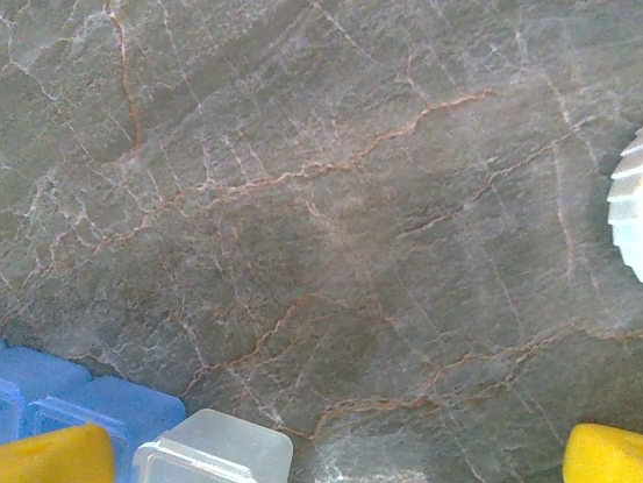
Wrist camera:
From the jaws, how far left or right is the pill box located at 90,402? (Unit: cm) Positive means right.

-5.6

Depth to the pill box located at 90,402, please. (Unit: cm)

10.2

